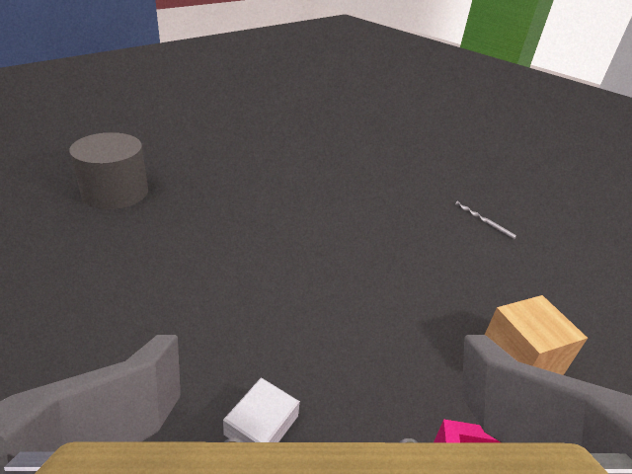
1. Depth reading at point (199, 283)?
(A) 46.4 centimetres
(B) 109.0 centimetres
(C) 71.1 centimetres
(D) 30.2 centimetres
D
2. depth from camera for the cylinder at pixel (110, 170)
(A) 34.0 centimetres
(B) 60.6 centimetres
A
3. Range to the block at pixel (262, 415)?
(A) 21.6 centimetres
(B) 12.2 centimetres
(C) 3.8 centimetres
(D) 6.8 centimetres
A
